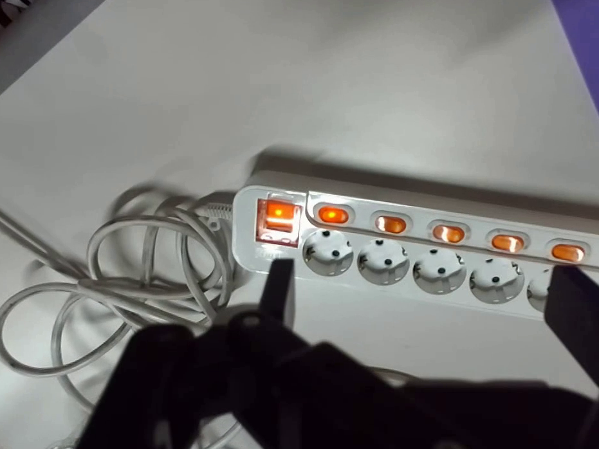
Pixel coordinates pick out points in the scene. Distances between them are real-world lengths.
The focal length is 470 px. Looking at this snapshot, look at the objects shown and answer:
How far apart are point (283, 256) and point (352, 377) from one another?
0.914ft

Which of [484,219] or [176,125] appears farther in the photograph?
[176,125]

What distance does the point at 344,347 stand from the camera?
43.4 cm

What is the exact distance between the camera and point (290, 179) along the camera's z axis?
0.355 m

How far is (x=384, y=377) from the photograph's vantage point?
434 millimetres

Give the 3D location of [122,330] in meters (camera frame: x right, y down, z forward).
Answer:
(-0.159, 0.096, 0.440)

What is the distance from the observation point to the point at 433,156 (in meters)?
0.347

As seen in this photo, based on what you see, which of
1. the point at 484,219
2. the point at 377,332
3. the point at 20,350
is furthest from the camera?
the point at 20,350

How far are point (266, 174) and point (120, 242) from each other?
0.526ft

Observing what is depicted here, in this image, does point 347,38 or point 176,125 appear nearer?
point 347,38

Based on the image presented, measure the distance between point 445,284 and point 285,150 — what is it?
0.530 feet

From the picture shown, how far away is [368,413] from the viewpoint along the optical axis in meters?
0.078

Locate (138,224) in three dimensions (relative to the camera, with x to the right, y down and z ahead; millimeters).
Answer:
(-125, 0, 381)

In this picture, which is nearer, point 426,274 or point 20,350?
point 426,274

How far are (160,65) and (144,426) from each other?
32.7 cm

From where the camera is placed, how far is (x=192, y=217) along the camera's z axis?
387mm

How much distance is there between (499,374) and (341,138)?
0.259 meters

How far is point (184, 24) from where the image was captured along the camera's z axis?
1.132ft

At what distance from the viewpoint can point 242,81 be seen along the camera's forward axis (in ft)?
1.160

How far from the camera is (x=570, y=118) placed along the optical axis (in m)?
0.317

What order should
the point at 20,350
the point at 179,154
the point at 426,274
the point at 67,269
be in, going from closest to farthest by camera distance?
the point at 426,274 < the point at 179,154 < the point at 67,269 < the point at 20,350

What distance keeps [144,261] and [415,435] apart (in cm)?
38.9

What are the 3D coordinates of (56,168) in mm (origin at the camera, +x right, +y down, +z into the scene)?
(-204, -47, 416)
